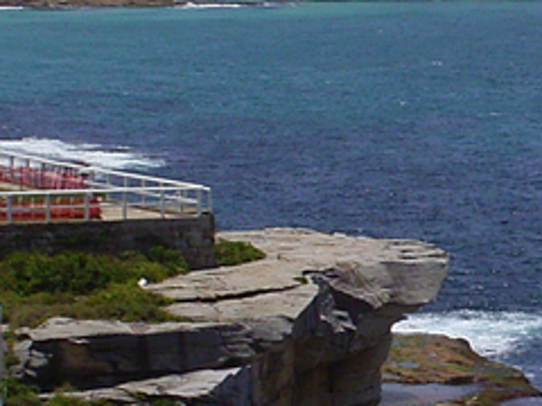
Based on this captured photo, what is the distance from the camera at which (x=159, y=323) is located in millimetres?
23999

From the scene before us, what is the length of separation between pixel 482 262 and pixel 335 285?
25.0 metres

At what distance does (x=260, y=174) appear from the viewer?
2719 inches

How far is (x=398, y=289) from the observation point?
95.7ft

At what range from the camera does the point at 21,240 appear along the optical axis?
1064 inches

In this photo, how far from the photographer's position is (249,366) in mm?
24228

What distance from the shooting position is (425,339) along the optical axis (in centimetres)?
4211

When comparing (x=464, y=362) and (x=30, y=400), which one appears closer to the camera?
(x=30, y=400)

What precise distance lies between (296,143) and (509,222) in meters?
22.5

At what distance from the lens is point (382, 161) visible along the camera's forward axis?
7380 centimetres

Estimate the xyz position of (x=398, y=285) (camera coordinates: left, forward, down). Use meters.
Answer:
(-2.00, 29.21, 1.30)

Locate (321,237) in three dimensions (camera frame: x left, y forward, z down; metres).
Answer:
(-0.87, 31.87, 0.60)

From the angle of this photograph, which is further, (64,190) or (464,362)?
(464,362)

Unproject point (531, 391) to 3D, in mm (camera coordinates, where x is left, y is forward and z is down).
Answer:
(-5381, 38079, 3916)

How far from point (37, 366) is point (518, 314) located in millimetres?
24996

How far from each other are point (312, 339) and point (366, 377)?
9.38 ft

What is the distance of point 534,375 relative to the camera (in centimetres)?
4002

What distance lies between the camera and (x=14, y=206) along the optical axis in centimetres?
2758

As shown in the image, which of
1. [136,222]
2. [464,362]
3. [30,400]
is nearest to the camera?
[30,400]

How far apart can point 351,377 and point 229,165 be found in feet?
141

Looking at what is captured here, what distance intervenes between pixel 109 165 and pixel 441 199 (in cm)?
1147

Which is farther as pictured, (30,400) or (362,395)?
(362,395)

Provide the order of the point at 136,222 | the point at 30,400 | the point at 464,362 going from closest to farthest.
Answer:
the point at 30,400 < the point at 136,222 < the point at 464,362
